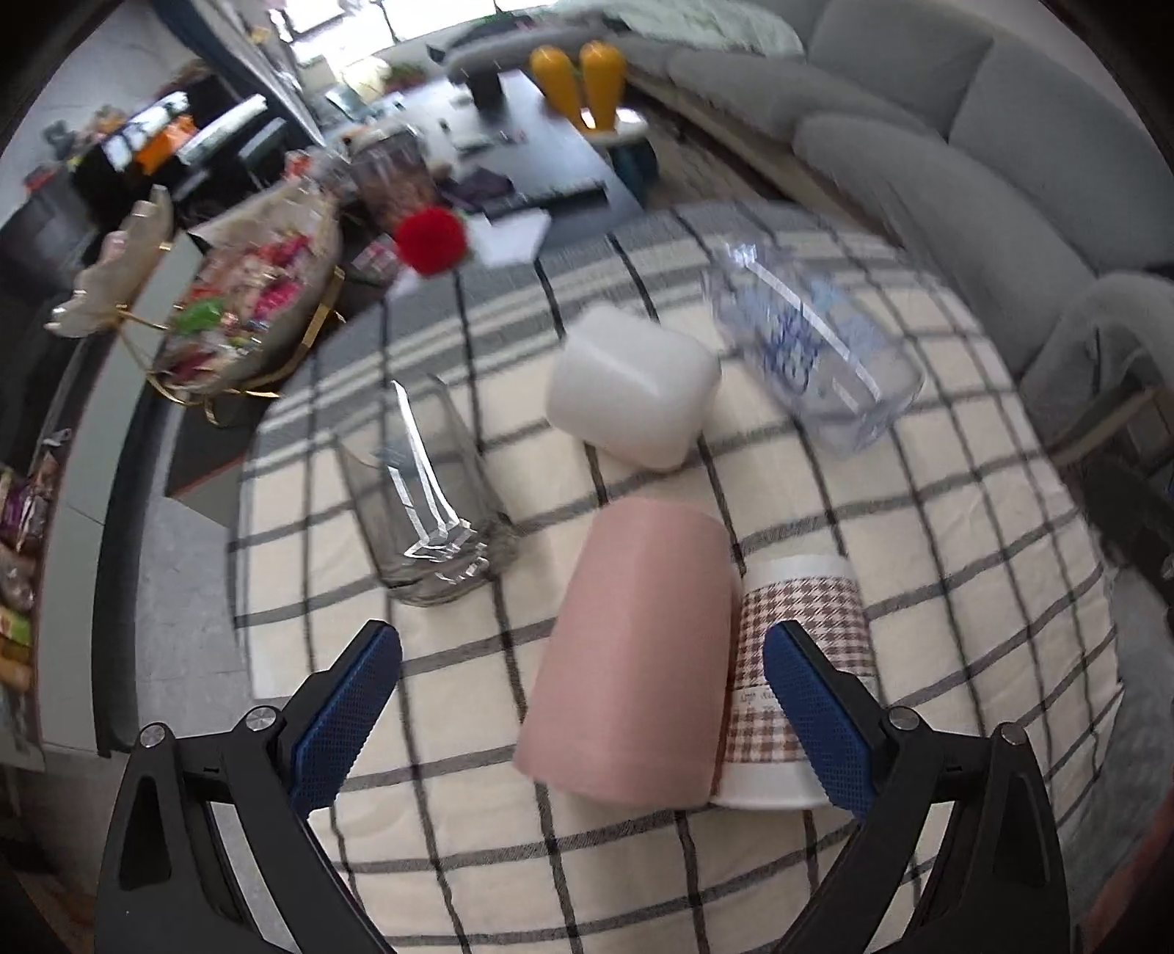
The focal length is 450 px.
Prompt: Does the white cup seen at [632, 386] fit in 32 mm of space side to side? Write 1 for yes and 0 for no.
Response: 0

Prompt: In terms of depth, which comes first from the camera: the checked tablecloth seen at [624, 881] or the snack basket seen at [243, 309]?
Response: The checked tablecloth.

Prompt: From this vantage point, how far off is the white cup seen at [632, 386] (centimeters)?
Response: It's 18.8 cm away.

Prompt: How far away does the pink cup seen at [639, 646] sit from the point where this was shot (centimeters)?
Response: Maybe 14.0 cm.

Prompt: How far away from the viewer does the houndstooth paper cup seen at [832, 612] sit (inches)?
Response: Looks like 5.7 in.

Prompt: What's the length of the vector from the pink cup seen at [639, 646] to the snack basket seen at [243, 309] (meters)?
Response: Approximately 0.527 m.

